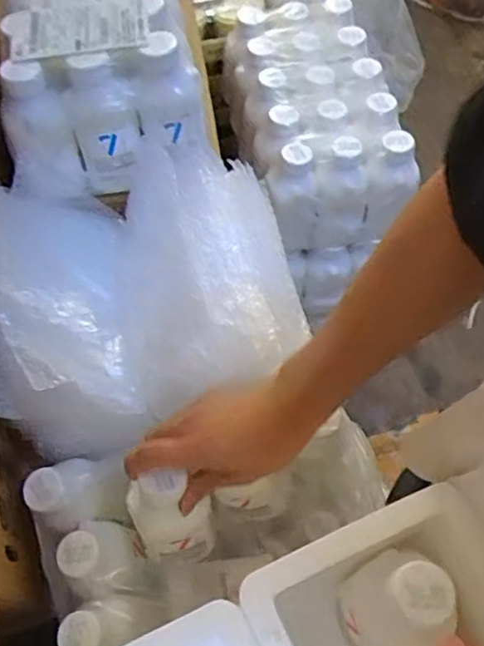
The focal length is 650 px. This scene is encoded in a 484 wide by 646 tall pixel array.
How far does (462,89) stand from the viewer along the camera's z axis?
6.510ft

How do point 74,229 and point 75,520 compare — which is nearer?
point 75,520

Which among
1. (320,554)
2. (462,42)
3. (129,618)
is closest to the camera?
(320,554)

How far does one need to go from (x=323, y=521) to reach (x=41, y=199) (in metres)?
0.48

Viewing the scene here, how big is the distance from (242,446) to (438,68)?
1.80 meters

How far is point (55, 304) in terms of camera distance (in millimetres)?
575

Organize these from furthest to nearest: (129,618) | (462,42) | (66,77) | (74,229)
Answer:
(462,42) → (74,229) → (66,77) → (129,618)

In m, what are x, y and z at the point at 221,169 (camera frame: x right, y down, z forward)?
(-0.022, -0.161, 0.688)

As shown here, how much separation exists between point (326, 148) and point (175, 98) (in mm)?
239

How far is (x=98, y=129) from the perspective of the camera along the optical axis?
639mm

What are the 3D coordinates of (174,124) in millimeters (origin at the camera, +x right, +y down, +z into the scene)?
(-67, -197, 651)

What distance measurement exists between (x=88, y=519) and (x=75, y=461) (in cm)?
5.9

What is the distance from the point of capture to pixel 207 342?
0.58 meters

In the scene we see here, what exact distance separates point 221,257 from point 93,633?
34.6cm

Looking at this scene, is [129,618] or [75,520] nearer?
[129,618]

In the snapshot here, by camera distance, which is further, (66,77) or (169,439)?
(66,77)

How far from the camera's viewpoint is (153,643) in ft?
1.27

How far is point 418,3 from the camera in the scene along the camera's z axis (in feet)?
6.35

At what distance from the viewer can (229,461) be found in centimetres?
49.5

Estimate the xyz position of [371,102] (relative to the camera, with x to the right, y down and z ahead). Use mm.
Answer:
(166, -281, 840)

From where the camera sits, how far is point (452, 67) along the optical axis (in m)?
1.95

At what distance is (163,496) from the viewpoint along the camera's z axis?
0.51 m

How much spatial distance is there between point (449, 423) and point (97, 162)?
44.2 centimetres
